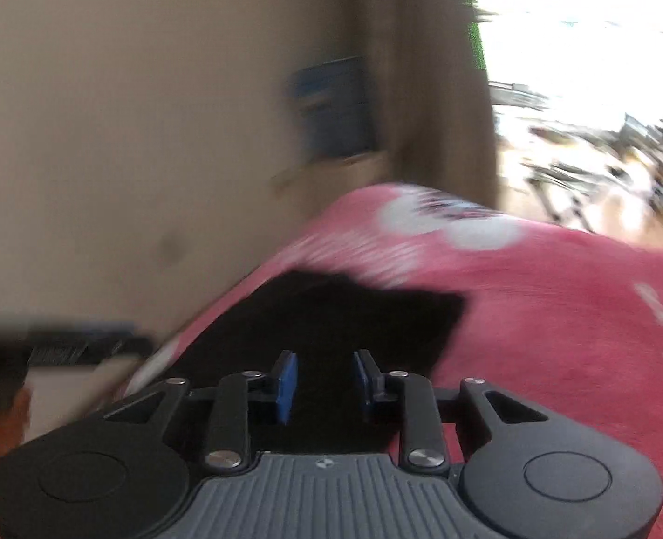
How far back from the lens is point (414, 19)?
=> Estimated at 1017 millimeters.
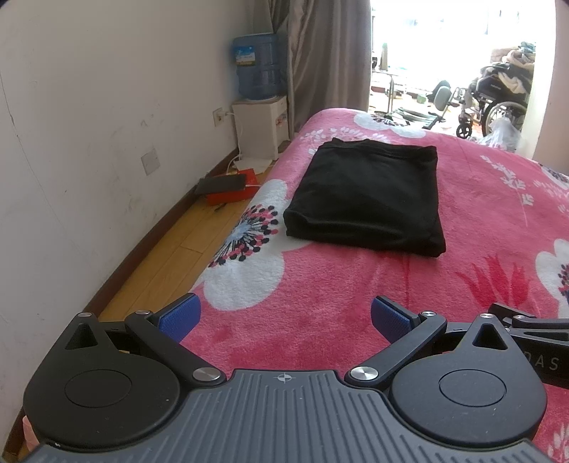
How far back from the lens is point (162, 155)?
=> Estimated at 1037 millimeters.
